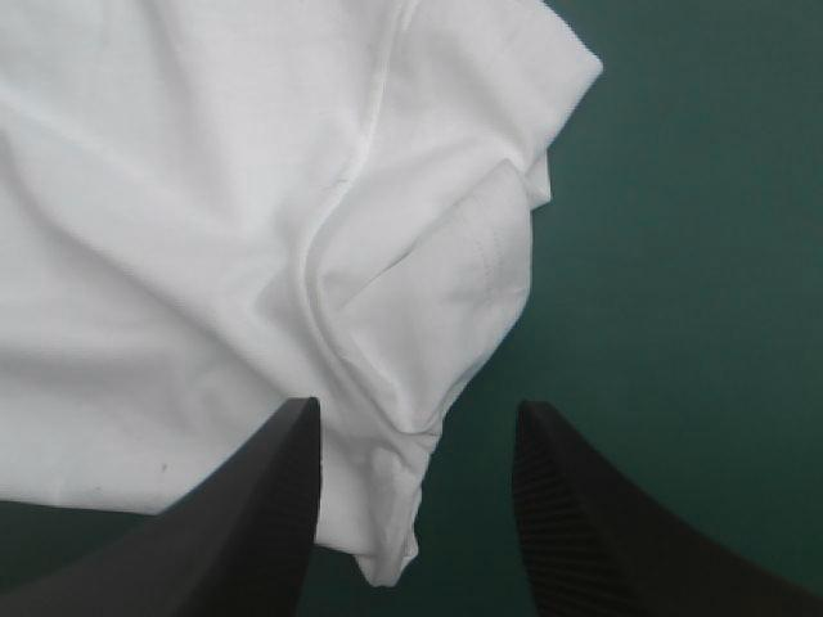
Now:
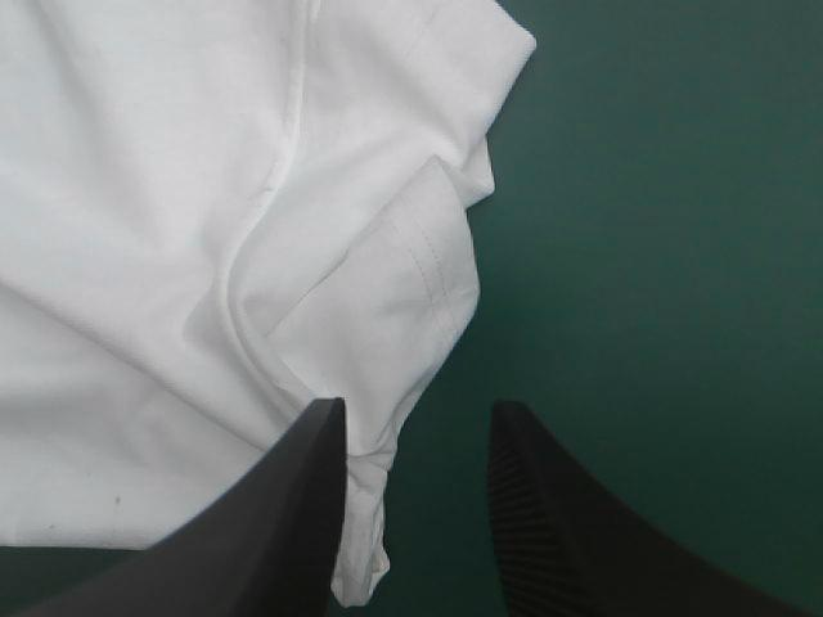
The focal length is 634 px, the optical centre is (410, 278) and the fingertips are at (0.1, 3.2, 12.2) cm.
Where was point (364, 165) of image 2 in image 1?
[435, 165]
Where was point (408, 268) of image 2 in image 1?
[474, 259]
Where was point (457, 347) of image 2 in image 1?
[505, 344]
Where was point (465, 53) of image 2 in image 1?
[538, 71]
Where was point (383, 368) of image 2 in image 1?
[441, 351]
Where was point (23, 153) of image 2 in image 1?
[117, 132]
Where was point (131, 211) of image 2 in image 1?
[214, 192]
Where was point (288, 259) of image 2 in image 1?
[361, 244]
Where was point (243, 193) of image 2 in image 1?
[319, 183]
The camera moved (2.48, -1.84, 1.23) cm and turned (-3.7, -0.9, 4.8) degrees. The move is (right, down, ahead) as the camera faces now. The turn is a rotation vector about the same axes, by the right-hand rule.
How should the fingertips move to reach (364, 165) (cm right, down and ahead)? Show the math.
Match in image 1: (435, 165)
Lens distortion: small
Without the rotation = (435, 165) rotated by (3.7, 0.9, -4.8) degrees = (434, 120)
Parallax in x = 434 - 364 = 70 px
Pixels from centre = 434 - 410 = 24 px
Depth = (focal length * move right - pixels from centre * move ahead) / parallax = (634 * 2.48 - 24 * 1.23) / 70 = (1572.32 - 29.52) / 70 = 1542.8 / 70 = 22.0 cm
Right of the camera = (x - centre x) * depth / focal length = (364 - 410) * 22.0 / 634 = -1.6 cm
Down from the camera = (y - centre y) * depth / focal length = (165 - 278) * 22.0 / 634 = -3.9 cm
Offset = (right, down, depth) - fingertips = (-1.6, -3.9, 22.0) - (0.1, 3.2, 12.2) = (-1.7, -7.1, 9.8) cm
Between the fingers? no
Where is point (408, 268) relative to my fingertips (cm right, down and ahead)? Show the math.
Match in image 1: (474, 259)
Lens distortion: small
Without the rotation = (474, 259) rotated by (3.7, 0.9, -4.8) degrees = (481, 212)
Parallax in x = 481 - 408 = 73 px
Pixels from centre = 481 - 410 = 71 px
Depth = (focal length * move right - pixels from centre * move ahead) / parallax = (634 * 2.48 - 71 * 1.23) / 73 = (1572.32 - 87.33) / 73 = 1484.99 / 73 = 20.3 cm
Right of the camera = (x - centre x) * depth / focal length = (408 - 410) * 20.3 / 634 = -0.1 cm
Down from the camera = (y - centre y) * depth / focal length = (268 - 278) * 20.3 / 634 = -0.3 cm
Offset = (right, down, depth) - fingertips = (-0.1, -0.3, 20.3) - (0.1, 3.2, 12.2) = (-0.2, -3.5, 8.1) cm
Between the fingers? no
